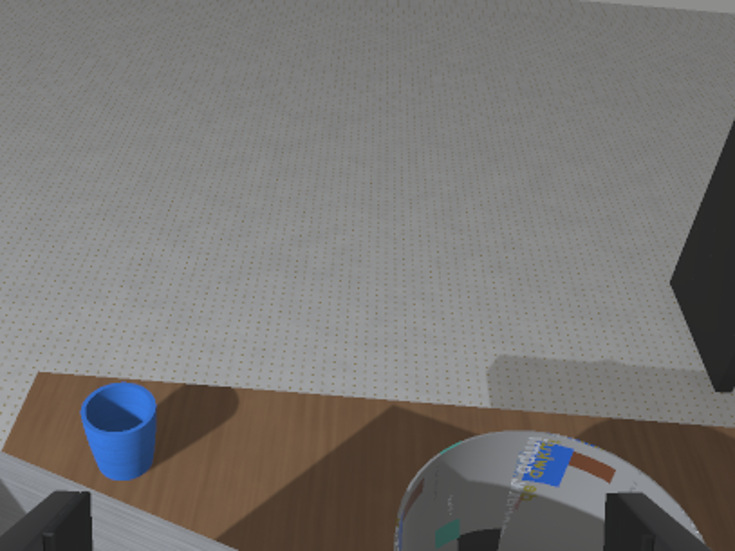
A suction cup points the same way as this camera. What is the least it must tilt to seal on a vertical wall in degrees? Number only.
37
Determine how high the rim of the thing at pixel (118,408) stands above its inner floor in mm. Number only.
43
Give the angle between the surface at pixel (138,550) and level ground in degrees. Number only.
90
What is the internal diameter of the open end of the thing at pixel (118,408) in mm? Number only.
40
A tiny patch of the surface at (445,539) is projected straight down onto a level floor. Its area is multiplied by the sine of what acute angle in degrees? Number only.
11
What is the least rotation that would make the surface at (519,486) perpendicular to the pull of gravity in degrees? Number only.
82
